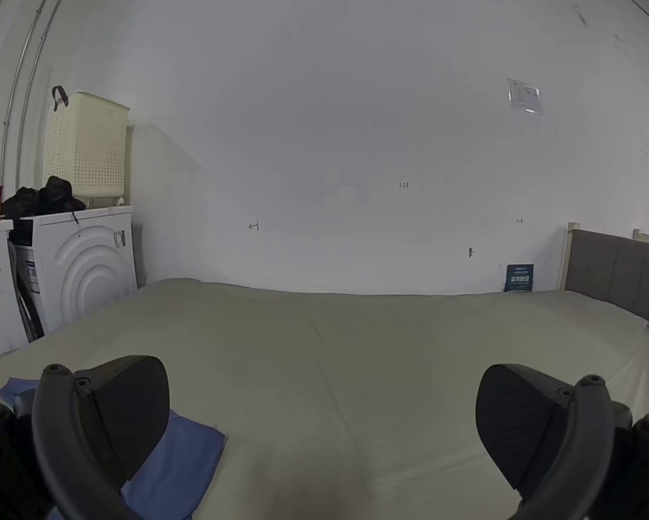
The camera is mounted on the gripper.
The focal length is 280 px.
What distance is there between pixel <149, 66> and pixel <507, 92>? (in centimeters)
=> 188
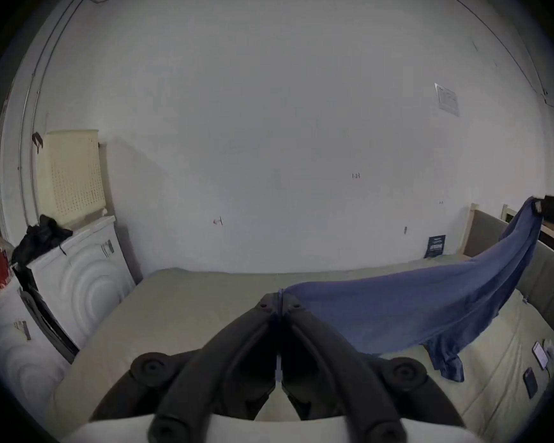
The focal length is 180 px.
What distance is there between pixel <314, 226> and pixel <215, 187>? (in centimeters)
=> 49
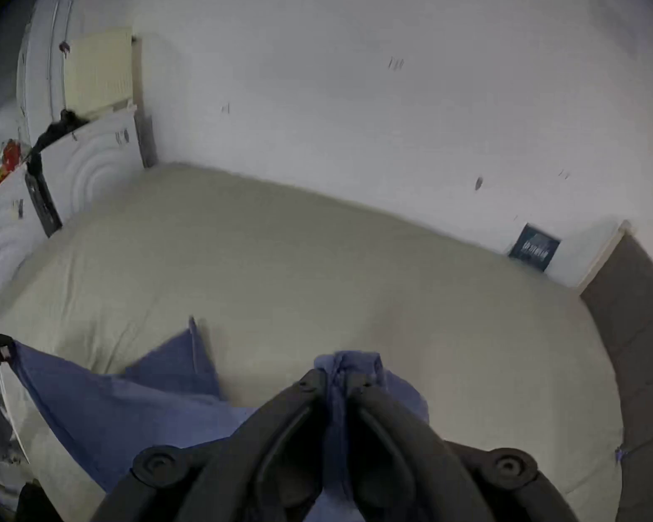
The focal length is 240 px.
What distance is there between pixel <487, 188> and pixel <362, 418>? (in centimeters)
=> 81
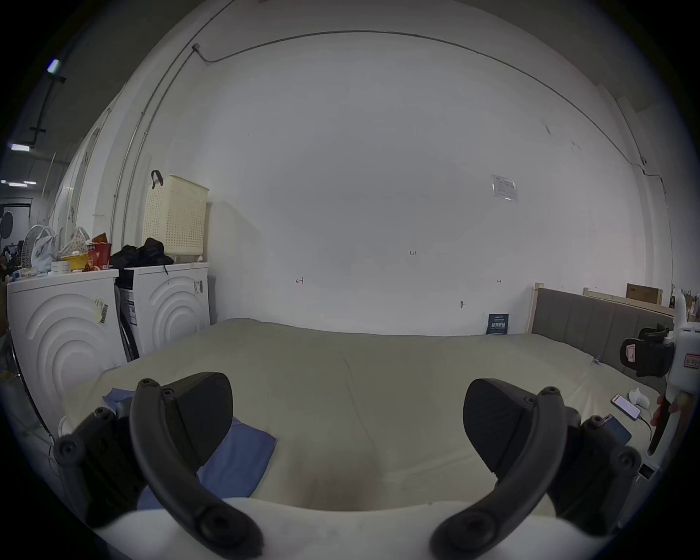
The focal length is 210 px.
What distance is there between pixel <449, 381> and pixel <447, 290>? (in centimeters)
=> 65
